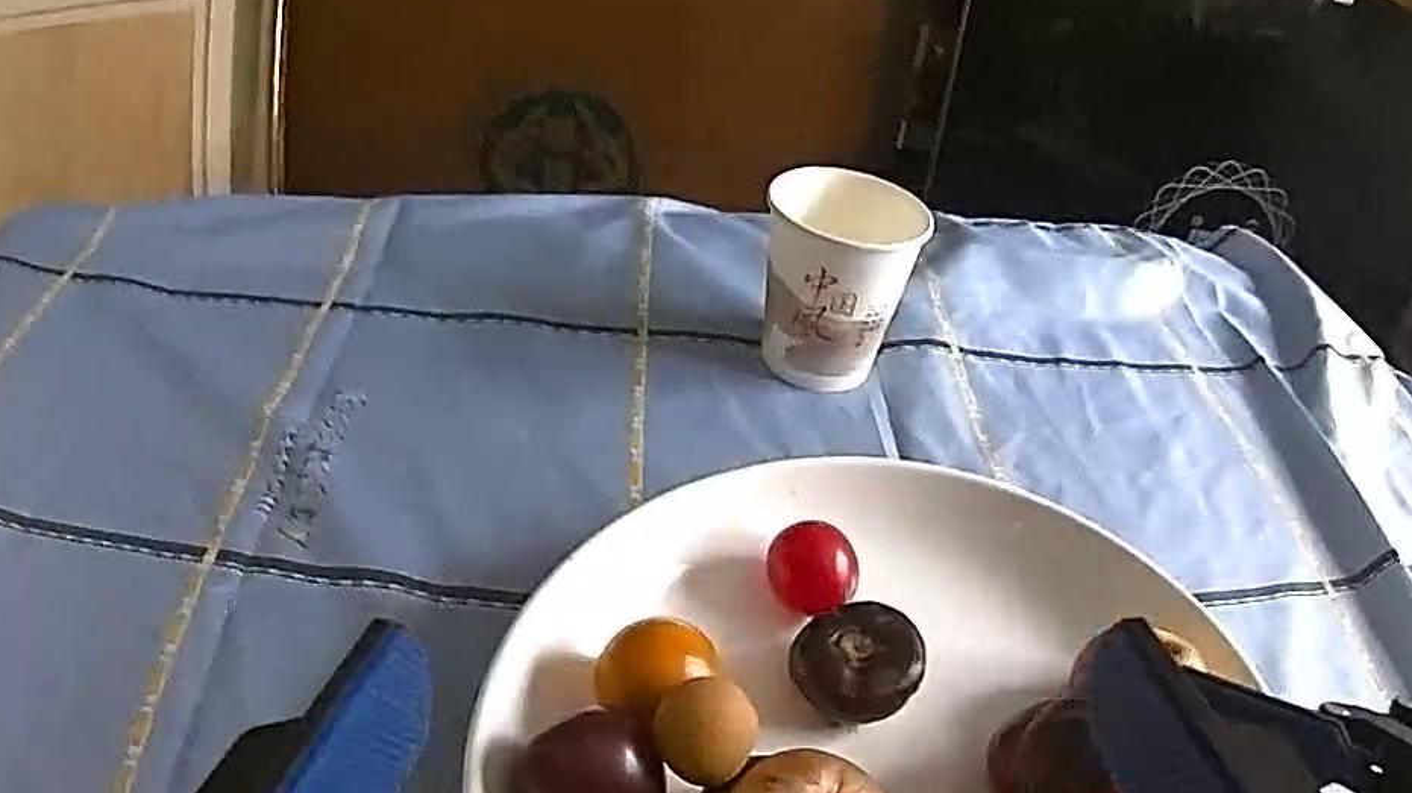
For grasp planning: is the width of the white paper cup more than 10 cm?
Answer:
no
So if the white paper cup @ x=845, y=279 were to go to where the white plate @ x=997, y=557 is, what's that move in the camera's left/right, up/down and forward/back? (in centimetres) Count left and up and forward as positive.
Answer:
-5.2, -10.7, -5.3
